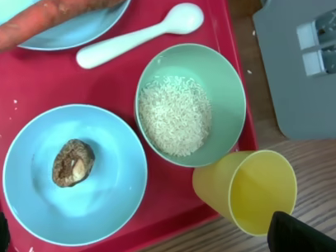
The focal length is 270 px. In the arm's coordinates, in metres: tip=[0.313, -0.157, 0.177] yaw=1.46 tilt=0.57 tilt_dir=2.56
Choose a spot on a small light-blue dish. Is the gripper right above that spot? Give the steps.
Small light-blue dish: at (111, 183)
Spot straight below the gripper: (91, 173)
Gap right in the picture: about 0.023 m
Gap up in the picture: about -0.013 m
Picture right, in the arm's axes = (cos(yaw), sin(yaw)) = (cos(1.46), sin(1.46)) = (0.111, 0.994)
Picture up, in the arm's axes = (-sin(yaw), cos(yaw)) = (-0.994, 0.111)
Move = gap right * picture right + gap up * picture up = 0.023 * (0.111, 0.994) + (-0.013) * (-0.994, 0.111) = (0.015, 0.021) m
Target = tip + move = (0.313, -0.157) + (0.015, 0.021) = (0.328, -0.136) m
Distance to move = sqrt(0.015^2 + 0.021^2) = 0.026 m
Lined up (within 0.02 m)? 0.026 >= 0.02, so no
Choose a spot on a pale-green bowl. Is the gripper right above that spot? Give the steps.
Pale-green bowl: at (190, 105)
Spot straight below the gripper: (91, 173)
Gap right in the picture: about 0.108 m
Gap up in the picture: about 0.071 m
Picture right, in the arm's axes = (cos(yaw), sin(yaw)) = (cos(1.46), sin(1.46)) = (0.111, 0.994)
Picture up, in the arm's axes = (-sin(yaw), cos(yaw)) = (-0.994, 0.111)
Move = gap right * picture right + gap up * picture up = 0.108 * (0.111, 0.994) + 0.071 * (-0.994, 0.111) = (-0.059, 0.115) m
Target = tip + move = (0.313, -0.157) + (-0.059, 0.115) = (0.254, -0.042) m
Distance to move = sqrt((-0.059)^2 + 0.115^2) = 0.129 m
Lined up (within 0.02 m)? 0.129 >= 0.02, so no
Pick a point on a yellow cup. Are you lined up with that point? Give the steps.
Yellow cup: at (245, 191)
Spot straight below the gripper: (91, 173)
Gap right in the picture: about 0.165 m
Gap up in the picture: about -0.022 m
Picture right, in the arm's axes = (cos(yaw), sin(yaw)) = (cos(1.46), sin(1.46)) = (0.111, 0.994)
Picture up, in the arm's axes = (-sin(yaw), cos(yaw)) = (-0.994, 0.111)
Move = gap right * picture right + gap up * picture up = 0.165 * (0.111, 0.994) + (-0.022) * (-0.994, 0.111) = (0.040, 0.162) m
Target = tip + move = (0.313, -0.157) + (0.040, 0.162) = (0.353, 0.005) m
Distance to move = sqrt(0.040^2 + 0.162^2) = 0.167 m
Lined up (within 0.02 m)? 0.167 >= 0.02, so no
